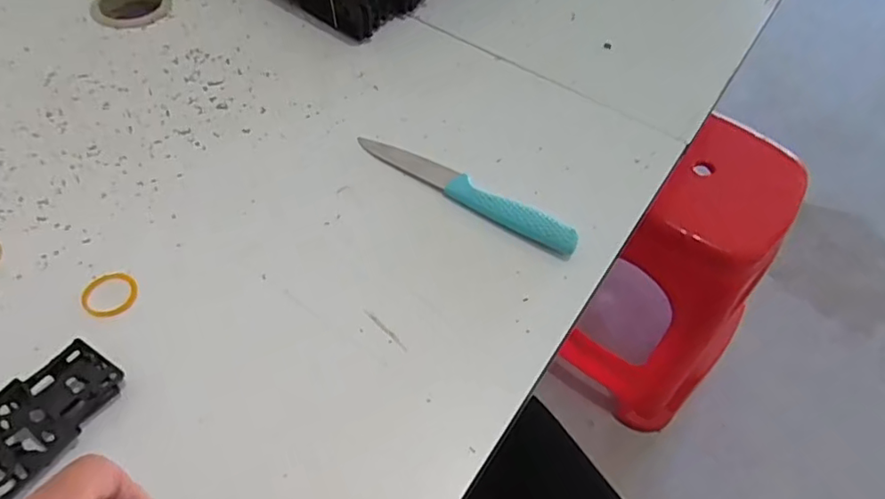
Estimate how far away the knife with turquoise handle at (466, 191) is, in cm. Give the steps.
Edges: (358, 137), (577, 247)
Actual size ≈ 17.8 cm
Size in pixels = √((577 - 358)² + (247 - 137)²) = 245 px
Focal length ≈ 580 px
Depth = focal length × actual size / size in pixels = 580 × 17.8 / 245 = 42.1 cm
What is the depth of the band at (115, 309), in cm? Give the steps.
Edges: (81, 295), (138, 295)
Actual size ≈ 3.6 cm
Size in pixels = 138 - 81 = 57 px
Depth = focal length × actual size / size in pixels = 580 × 3.6 / 57 = 36.6 cm
